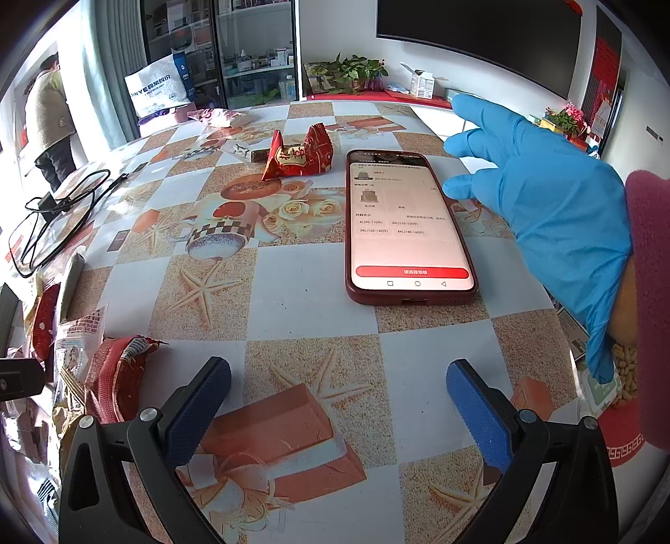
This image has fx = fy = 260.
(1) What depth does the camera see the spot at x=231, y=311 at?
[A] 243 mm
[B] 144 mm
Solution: [B]
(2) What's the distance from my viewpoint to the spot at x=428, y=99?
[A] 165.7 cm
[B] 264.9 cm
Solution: [A]
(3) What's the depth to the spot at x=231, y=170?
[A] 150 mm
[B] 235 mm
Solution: [B]
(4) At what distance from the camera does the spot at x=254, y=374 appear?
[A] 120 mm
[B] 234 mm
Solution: [A]
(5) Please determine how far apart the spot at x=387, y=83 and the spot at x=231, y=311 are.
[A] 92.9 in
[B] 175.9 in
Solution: [A]
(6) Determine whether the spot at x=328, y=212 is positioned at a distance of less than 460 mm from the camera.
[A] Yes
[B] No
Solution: [A]
